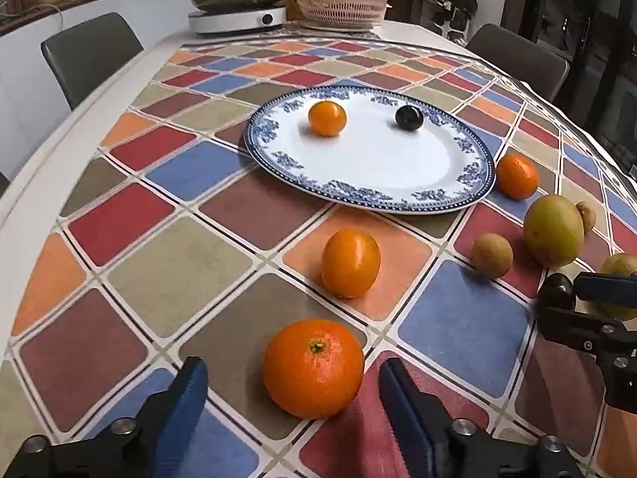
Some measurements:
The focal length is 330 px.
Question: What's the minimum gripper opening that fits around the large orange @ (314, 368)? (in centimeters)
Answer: 3.9 centimeters

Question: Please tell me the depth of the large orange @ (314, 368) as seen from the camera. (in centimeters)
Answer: 11.6 centimeters

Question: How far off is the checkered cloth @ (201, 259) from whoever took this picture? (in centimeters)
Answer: 18.6 centimeters

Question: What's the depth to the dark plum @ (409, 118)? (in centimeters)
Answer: 26.6 centimeters

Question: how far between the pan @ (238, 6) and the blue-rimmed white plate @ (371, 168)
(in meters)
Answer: 0.659 meters

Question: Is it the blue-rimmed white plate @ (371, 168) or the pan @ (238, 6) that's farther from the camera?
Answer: the pan

